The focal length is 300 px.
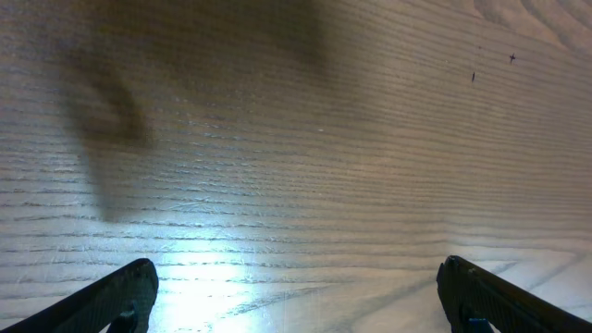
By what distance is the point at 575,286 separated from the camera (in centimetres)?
31.9

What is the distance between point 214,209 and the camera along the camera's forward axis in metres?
0.15

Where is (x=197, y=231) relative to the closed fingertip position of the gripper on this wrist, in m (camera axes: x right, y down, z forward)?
(-0.050, -0.001, 0.057)

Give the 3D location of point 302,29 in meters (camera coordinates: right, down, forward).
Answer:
(0.002, -0.069, 0.150)

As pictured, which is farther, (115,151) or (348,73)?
(348,73)

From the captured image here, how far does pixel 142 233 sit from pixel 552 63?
0.996 ft

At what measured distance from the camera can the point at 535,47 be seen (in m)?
0.22

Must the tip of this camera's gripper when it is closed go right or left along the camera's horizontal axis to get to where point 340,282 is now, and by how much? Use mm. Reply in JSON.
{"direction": "right", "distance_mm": 29}

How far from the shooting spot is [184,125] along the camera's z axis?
140 mm

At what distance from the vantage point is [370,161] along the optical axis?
0.601ft

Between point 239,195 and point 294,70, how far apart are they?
0.231 ft

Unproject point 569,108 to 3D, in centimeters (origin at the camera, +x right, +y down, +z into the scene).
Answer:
(22.6, -4.8, 24.7)

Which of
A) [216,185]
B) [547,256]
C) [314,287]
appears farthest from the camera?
[547,256]

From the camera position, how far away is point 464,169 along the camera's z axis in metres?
0.22

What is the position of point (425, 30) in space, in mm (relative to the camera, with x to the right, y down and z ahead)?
(76, -82, 178)

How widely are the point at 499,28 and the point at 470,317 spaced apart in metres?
0.20

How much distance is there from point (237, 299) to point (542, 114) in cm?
26.5

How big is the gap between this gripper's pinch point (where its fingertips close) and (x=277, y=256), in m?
0.08

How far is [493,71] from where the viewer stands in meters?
0.21

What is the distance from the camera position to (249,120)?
0.494ft

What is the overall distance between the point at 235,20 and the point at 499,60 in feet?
0.59

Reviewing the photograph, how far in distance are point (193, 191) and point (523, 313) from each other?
0.13m

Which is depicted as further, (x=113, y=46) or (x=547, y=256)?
(x=547, y=256)

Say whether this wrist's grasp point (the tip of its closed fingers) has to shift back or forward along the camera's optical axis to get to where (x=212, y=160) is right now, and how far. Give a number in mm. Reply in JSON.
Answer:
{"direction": "forward", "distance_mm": 53}

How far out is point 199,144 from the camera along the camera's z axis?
0.472ft

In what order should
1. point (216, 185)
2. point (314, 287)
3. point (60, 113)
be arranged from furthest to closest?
point (314, 287), point (216, 185), point (60, 113)

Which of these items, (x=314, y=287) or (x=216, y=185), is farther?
(x=314, y=287)
